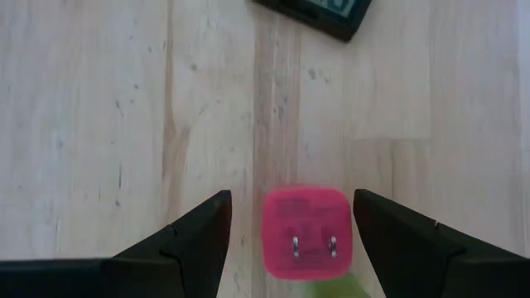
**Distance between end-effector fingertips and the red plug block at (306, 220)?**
1.3 cm

